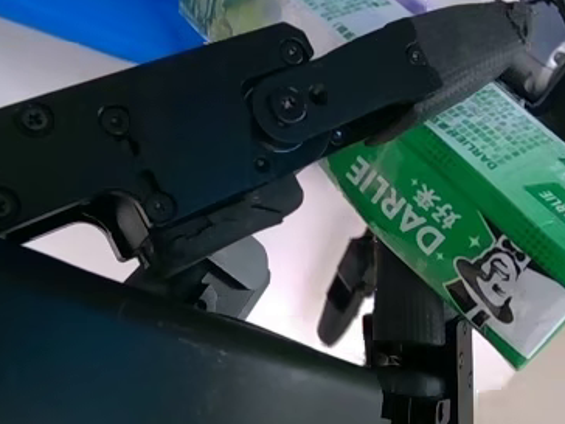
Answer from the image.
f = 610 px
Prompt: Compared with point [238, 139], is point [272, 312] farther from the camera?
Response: Yes

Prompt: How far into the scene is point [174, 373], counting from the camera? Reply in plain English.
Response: Somewhere near 7 cm.

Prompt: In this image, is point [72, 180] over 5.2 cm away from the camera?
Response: Yes

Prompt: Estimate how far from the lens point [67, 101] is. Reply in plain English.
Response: Point [67, 101] sits about 8 cm away.

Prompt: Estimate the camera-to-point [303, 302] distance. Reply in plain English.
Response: It's 48 cm away.

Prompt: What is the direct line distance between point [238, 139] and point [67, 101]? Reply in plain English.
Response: roughly 2 cm

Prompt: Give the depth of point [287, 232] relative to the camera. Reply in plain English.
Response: 42 cm, roughly.

